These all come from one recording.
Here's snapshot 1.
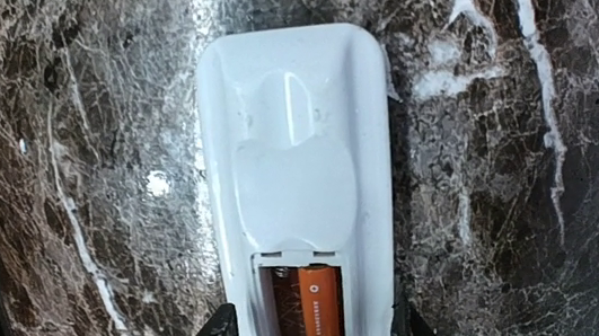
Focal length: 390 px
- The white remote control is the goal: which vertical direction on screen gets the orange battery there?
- Up
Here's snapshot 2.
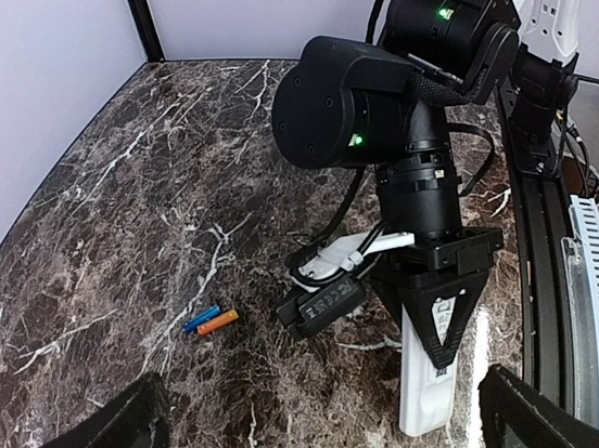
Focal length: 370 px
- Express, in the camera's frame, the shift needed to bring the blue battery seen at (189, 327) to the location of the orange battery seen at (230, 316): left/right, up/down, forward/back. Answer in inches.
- 1.7 in to the right, 0.5 in up, 0.2 in forward
